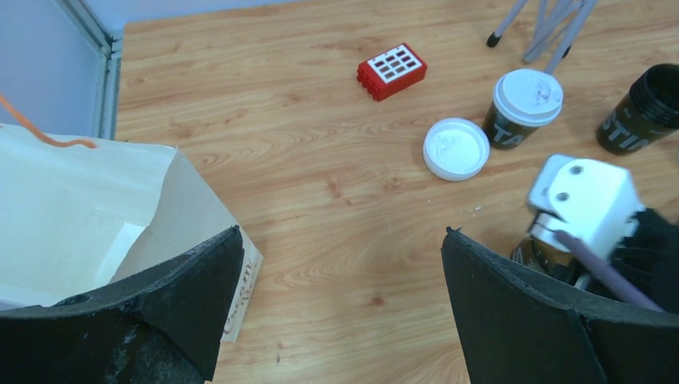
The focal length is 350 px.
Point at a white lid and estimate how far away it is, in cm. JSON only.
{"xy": [456, 148], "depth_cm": 50.8}
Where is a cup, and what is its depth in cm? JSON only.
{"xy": [642, 120], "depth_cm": 46.0}
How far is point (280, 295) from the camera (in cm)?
44.5
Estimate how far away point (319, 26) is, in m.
0.649
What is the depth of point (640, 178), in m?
0.522
